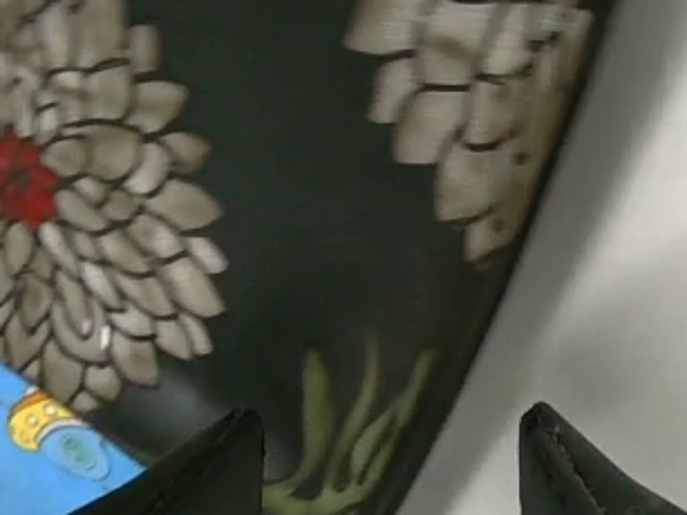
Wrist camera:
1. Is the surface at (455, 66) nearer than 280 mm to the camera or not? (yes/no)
Yes
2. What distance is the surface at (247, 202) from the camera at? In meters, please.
Approx. 0.213 m
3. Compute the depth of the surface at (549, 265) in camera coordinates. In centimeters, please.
Approx. 18.8 cm
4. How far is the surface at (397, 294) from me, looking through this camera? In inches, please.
Approx. 7.5 in
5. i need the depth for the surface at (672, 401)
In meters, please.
Approx. 0.185 m
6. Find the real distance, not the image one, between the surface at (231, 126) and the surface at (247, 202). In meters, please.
Approx. 0.019 m
